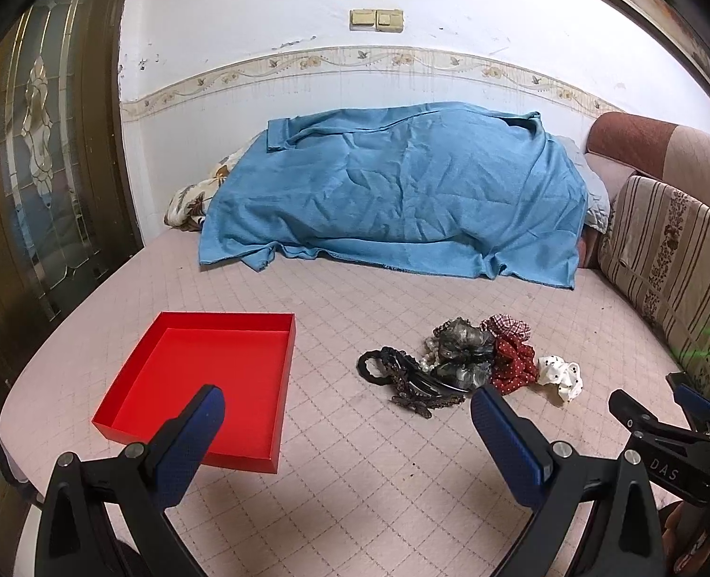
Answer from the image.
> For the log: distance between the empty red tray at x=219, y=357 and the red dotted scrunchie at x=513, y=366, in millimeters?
around 395 mm
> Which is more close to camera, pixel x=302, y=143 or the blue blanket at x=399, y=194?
the blue blanket at x=399, y=194
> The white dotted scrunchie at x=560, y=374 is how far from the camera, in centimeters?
around 30 cm
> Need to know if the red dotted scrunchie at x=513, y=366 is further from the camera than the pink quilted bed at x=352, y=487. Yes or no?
yes
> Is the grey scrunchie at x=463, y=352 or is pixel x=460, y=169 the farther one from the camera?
pixel x=460, y=169
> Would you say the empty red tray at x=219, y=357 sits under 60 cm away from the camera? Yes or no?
yes
